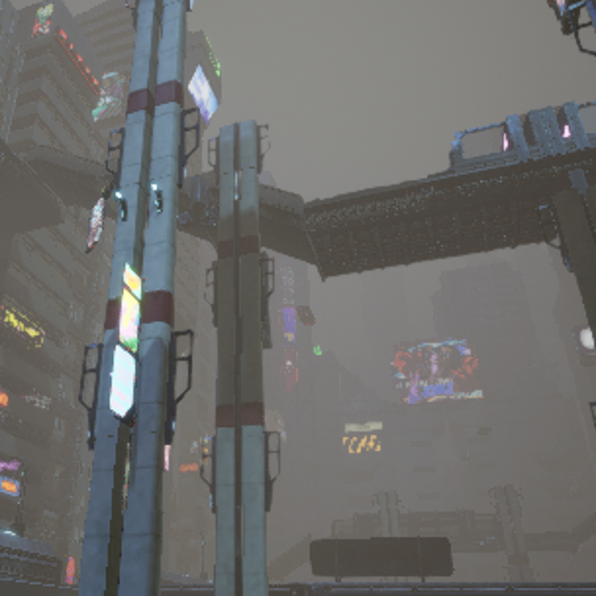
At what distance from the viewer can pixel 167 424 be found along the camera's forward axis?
56.3 feet

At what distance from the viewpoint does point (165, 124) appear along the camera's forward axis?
73.1 ft

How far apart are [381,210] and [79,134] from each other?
131 feet

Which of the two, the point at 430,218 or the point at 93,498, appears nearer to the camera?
the point at 93,498

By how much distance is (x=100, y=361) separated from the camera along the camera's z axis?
18.6 metres

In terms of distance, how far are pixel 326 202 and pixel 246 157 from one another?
5417mm

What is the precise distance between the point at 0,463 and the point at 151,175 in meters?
31.1

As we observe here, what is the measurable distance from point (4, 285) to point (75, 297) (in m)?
12.8

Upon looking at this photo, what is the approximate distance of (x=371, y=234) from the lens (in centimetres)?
3388

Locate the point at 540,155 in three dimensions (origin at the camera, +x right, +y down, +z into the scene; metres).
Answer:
(11.16, -6.71, 32.38)

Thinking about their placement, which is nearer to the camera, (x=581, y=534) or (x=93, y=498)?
(x=93, y=498)

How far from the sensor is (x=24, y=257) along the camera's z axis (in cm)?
4840

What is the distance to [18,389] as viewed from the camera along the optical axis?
4549cm

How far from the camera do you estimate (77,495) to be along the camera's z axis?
55751mm

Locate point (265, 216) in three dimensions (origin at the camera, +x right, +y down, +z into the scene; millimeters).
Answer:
(-2044, -4456, 35026)

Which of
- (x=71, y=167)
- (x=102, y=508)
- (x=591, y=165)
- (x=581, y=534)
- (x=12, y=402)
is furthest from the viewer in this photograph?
(x=581, y=534)

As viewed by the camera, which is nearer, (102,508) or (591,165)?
(102,508)

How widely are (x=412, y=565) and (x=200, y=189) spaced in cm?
2406

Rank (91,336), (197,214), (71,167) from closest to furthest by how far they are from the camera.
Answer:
(197,214)
(71,167)
(91,336)

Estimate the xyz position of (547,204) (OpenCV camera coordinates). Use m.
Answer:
(10.58, -4.01, 29.68)

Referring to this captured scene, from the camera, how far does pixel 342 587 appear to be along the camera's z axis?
32.3 m

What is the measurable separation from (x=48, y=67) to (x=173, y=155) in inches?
1717

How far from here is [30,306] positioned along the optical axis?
48.2 meters
